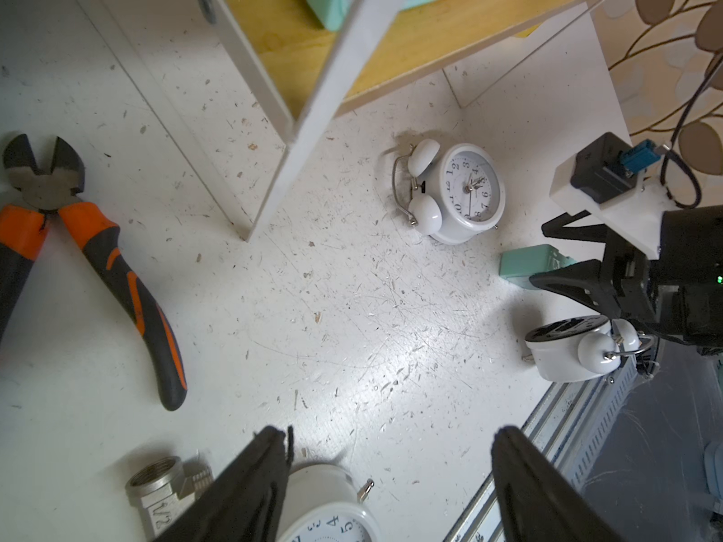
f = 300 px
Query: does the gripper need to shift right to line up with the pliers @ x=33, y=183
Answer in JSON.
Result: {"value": false}
